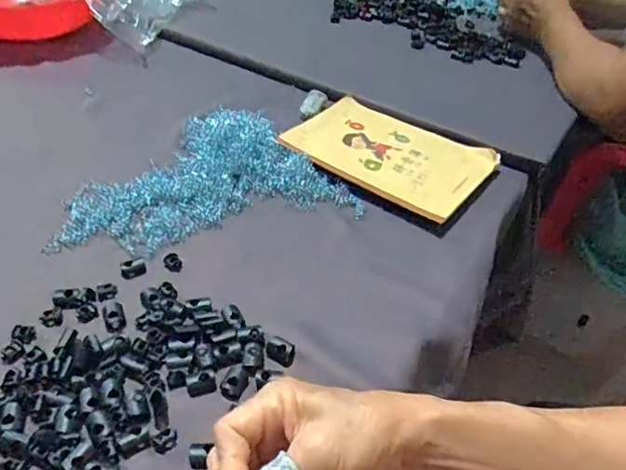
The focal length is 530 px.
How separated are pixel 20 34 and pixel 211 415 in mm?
667

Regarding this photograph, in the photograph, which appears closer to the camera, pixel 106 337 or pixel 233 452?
pixel 233 452

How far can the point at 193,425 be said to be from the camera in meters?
0.35

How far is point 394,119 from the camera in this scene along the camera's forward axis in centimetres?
64.1

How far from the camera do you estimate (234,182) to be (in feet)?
1.78

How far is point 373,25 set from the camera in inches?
36.19

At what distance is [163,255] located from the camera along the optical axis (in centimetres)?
46.9

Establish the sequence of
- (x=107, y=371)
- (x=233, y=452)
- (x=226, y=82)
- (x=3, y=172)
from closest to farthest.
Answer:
(x=233, y=452) < (x=107, y=371) < (x=3, y=172) < (x=226, y=82)

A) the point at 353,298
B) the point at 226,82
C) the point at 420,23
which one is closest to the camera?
the point at 353,298

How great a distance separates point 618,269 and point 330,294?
538 millimetres

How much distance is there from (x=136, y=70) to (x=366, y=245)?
1.530 feet

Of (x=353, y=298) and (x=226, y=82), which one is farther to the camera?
(x=226, y=82)

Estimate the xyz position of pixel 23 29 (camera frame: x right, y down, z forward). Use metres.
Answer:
(-0.409, -0.290, 0.751)

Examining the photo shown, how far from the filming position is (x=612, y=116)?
2.187 feet

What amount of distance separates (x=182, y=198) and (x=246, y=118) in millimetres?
143

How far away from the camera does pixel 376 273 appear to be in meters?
0.47

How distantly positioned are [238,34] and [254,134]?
0.96 metres

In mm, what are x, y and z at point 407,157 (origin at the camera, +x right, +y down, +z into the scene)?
(105, -87, 592)

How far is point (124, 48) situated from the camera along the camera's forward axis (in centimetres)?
75.8

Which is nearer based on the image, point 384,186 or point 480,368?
point 384,186

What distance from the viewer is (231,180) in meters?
0.54

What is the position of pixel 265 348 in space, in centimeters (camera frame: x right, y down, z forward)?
(-3.6, 8.5, 39.9)

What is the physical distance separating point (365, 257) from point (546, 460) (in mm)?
226
